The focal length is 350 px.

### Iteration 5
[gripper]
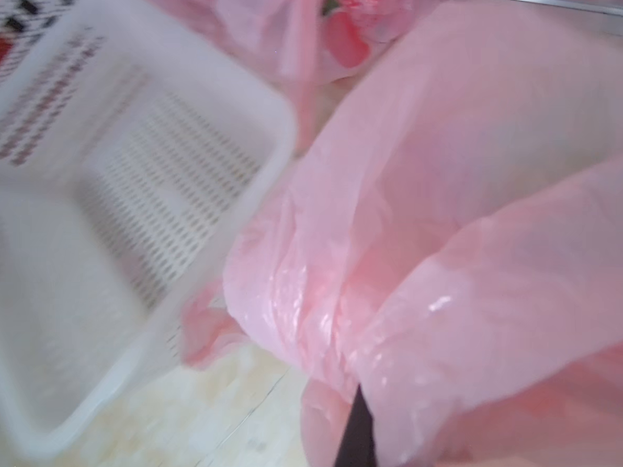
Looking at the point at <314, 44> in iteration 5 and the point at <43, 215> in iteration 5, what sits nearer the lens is the point at <314, 44> in iteration 5.

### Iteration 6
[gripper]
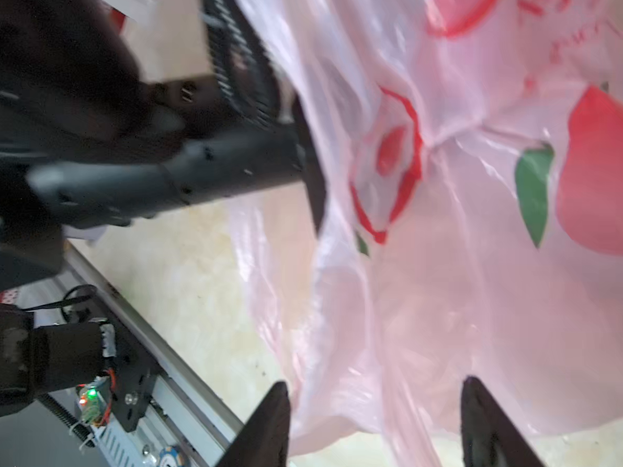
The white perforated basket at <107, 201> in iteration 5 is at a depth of 43.3 centimeters.
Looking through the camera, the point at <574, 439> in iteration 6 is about 17.5 centimeters away.
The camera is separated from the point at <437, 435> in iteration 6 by 21.6 centimeters.
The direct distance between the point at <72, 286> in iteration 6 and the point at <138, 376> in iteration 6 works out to 20.9 centimeters.
